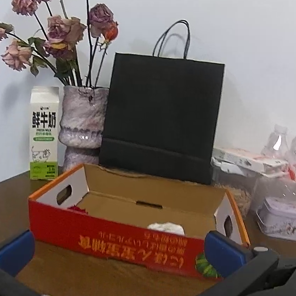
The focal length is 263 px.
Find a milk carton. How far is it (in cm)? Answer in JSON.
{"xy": [45, 135], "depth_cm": 62.7}
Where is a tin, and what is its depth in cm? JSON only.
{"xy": [284, 219], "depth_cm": 46.7}
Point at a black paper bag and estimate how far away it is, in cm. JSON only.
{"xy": [162, 121], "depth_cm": 55.3}
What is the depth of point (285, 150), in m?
0.540
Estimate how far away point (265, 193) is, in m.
0.541
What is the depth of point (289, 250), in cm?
43.1
